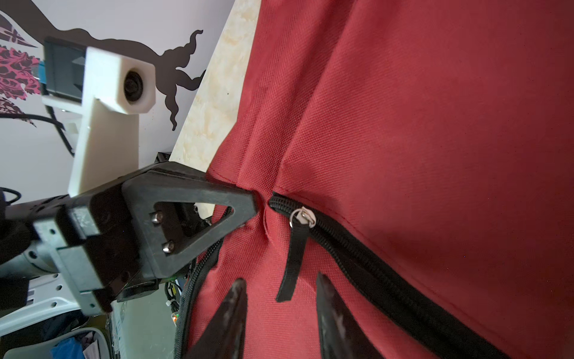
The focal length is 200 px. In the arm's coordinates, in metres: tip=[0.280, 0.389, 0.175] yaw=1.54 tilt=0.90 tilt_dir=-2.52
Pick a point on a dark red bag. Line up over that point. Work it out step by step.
Dark red bag: pixel (405, 126)
Where the gripper would land: (324, 271)
Gap right in the image ≈ 0.054 m
Gap up in the image ≈ 0.077 m
Image right, in the arm's axes = (cos(yaw), sin(yaw)) = (cos(1.54), sin(1.54)) = (0.031, 1.000)
Image up, in the arm's axes = (-sin(yaw), cos(yaw)) = (-1.000, 0.031)
Move = gap right × image right + gap up × image up = 0.054 × (0.031, 1.000) + 0.077 × (-1.000, 0.031) = (-0.075, 0.056) m
Goal = tip + move = (0.280, 0.389) + (-0.075, 0.056) = (0.205, 0.445) m
Distance to move = √((-0.075)² + 0.056²) = 0.094 m
Lined up before the move (within 0.02 m)? 0.094 ≥ 0.02, so no
